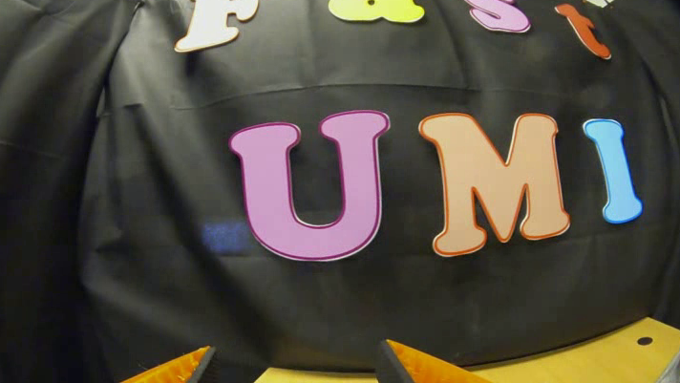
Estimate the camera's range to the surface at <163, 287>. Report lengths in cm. 56.2 cm from the camera.
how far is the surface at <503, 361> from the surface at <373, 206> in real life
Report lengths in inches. Best guess: 20.1 in.
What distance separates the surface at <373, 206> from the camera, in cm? Somewhere near 55.7 cm.
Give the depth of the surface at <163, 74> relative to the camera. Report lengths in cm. 62.6 cm.
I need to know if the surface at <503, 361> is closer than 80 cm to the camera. yes
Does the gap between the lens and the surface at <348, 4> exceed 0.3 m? yes
